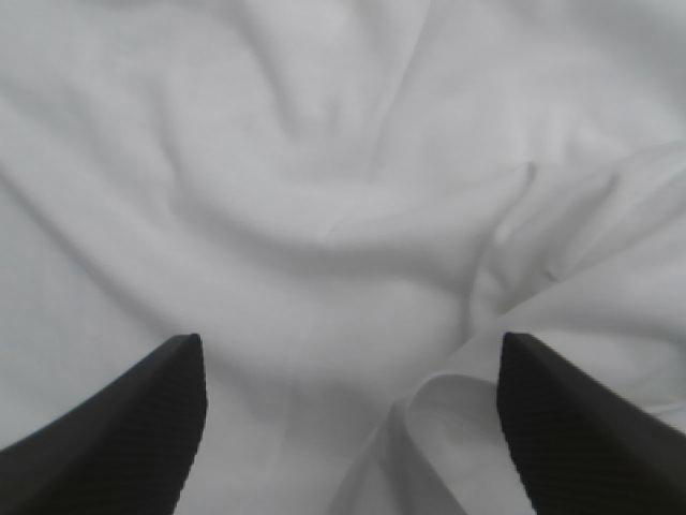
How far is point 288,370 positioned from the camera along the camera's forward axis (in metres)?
0.21

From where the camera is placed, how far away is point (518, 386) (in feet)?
0.36

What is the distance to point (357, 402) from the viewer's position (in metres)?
0.20

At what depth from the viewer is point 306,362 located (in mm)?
204

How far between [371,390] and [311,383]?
0.02 meters

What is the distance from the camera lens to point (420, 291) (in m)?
0.19

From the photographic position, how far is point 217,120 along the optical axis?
0.22 m

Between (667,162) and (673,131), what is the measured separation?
11 millimetres

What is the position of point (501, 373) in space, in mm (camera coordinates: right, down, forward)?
(36, 32, 120)

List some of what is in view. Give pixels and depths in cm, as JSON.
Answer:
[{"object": "T-shirt", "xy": [323, 161], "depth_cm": 20.8}]

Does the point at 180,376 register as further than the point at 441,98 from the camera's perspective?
No

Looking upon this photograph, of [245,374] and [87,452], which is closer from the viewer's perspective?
[87,452]

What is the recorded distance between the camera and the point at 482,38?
18.9cm

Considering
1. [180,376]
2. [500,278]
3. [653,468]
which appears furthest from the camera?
[500,278]

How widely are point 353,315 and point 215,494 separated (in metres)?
0.10

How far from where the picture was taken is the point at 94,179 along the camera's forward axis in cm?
24.3

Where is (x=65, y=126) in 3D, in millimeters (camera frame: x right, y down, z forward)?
(-129, -50, 251)

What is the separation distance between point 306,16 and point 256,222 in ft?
0.27
